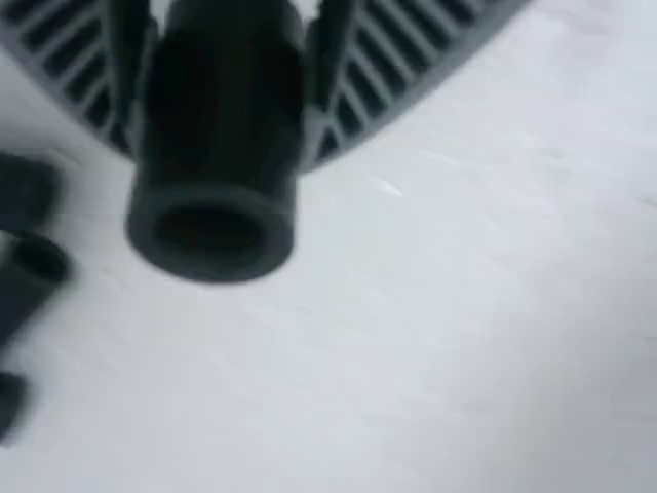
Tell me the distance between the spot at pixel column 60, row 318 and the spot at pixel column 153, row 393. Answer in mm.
65 millimeters

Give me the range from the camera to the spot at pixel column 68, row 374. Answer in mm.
218 millimeters

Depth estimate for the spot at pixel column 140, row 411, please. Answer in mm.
208 millimeters

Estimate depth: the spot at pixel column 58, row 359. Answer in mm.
222 millimeters

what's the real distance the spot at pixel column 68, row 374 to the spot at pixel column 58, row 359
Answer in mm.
10 millimeters

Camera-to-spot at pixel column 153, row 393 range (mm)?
211 millimeters

